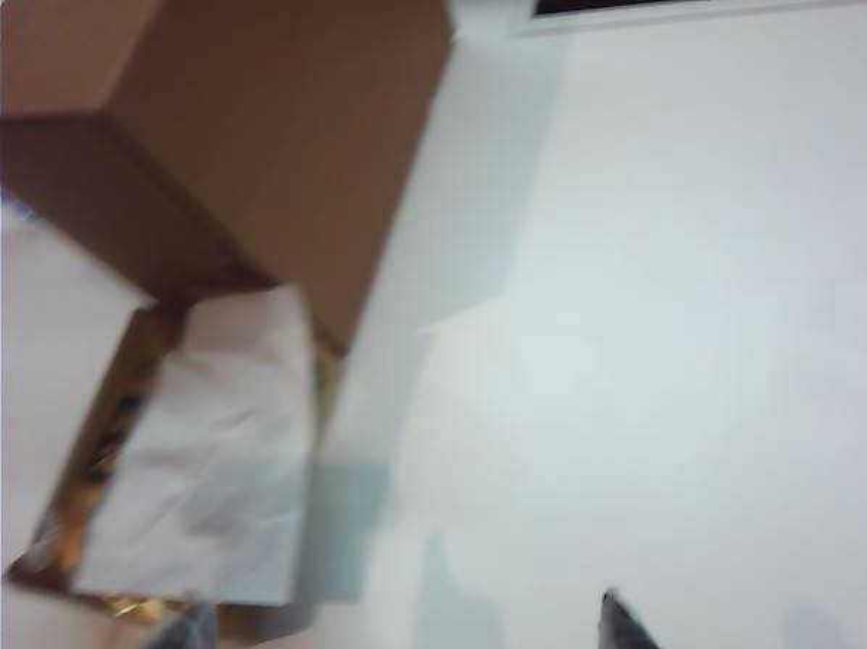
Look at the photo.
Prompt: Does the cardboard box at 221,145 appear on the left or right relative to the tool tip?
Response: left

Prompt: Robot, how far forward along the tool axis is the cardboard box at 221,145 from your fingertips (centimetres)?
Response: 18.4 cm

